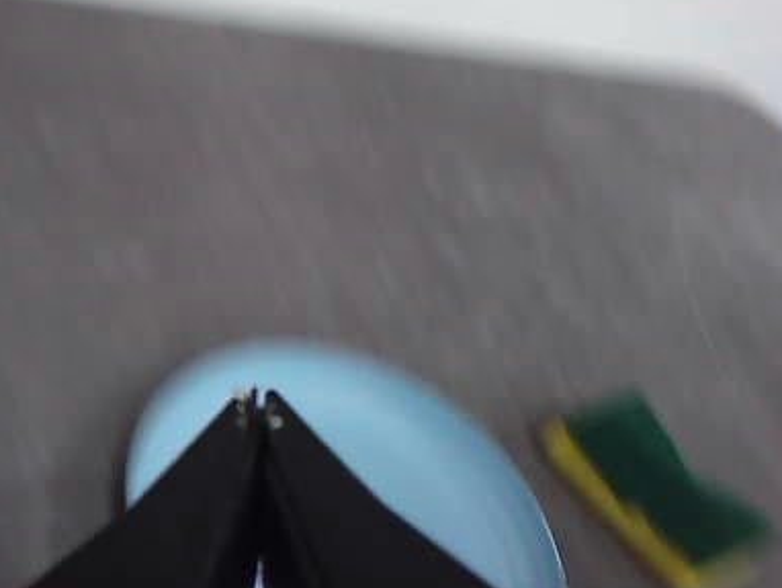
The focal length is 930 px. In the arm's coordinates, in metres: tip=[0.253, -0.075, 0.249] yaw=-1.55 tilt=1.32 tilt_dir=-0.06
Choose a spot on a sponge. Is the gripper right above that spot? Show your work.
Sponge: pixel (656, 488)
Spot straight below the gripper: below the image
Error right in the image ≈ 0.285 m
Error up in the image ≈ 0.225 m
Image right, in the arm's axes = (cos(yaw), sin(yaw)) = (cos(-1.55), sin(-1.55)) = (0.021, -1.000)
Image up, in the arm's axes = (-sin(yaw), cos(yaw)) = (1.000, 0.021)
Move = error right * image right + error up * image up = 0.285 * (0.021, -1.000) + 0.225 * (1.000, 0.021) = (0.231, -0.280) m
Target = tip + move = (0.253, -0.075) + (0.231, -0.280) = (0.484, -0.355) m
Length of the move = sqrt(0.231^2 + (-0.280)^2) = 0.363 m
Lined up (within 0.02 m)? 0.363 >= 0.02, so no
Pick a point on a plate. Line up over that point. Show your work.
Plate: pixel (406, 462)
Spot straight below the gripper: below the image
Error right in the image ≈ 0.150 m
Error up in the image ≈ 0.219 m
Image right, in the arm's axes = (cos(yaw), sin(yaw)) = (cos(-1.55), sin(-1.55)) = (0.021, -1.000)
Image up, in the arm's axes = (-sin(yaw), cos(yaw)) = (1.000, 0.021)
Move = error right * image right + error up * image up = 0.150 * (0.021, -1.000) + 0.219 * (1.000, 0.021) = (0.222, -0.145) m
Target = tip + move = (0.253, -0.075) + (0.222, -0.145) = (0.475, -0.220) m
Length of the move = sqrt(0.222^2 + (-0.145)^2) = 0.265 m
Lined up before the move (within 0.02 m)? 0.265 >= 0.02, so no
